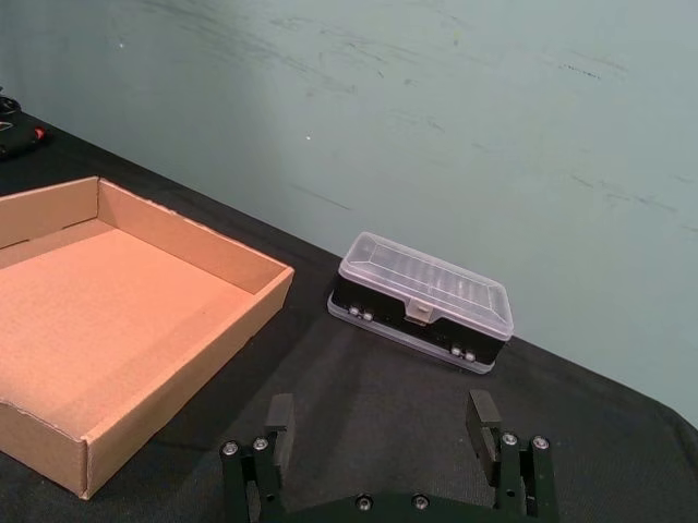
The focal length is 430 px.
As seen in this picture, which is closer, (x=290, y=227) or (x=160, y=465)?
(x=160, y=465)

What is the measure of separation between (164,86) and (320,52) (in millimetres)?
314

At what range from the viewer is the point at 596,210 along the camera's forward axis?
61.2cm

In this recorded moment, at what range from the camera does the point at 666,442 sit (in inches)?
14.86

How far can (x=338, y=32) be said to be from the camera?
0.646m

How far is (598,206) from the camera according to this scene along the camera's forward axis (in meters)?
0.609

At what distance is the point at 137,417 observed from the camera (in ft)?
0.660

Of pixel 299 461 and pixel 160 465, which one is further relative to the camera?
pixel 299 461

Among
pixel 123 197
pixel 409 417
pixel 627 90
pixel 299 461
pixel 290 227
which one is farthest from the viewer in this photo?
pixel 290 227

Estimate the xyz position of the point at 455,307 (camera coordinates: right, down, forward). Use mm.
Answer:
(91, 39, 365)

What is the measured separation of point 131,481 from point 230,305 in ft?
0.516

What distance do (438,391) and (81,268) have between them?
293 millimetres

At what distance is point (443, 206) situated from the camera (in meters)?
0.686

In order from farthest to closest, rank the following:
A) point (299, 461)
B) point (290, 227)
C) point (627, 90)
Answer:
1. point (290, 227)
2. point (627, 90)
3. point (299, 461)

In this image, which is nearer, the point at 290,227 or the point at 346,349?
the point at 346,349

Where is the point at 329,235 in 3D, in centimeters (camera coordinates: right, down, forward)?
(-3.3, -4.8, 77.6)

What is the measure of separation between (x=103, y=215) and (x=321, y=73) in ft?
1.397

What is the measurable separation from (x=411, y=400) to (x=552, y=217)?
17.39 inches

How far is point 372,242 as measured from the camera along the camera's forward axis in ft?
1.376

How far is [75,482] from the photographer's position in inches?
7.38

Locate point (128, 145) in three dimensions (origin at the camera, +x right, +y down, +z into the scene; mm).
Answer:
(-443, -236, 858)

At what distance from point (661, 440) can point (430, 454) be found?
24.6cm

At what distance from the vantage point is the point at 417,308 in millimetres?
361
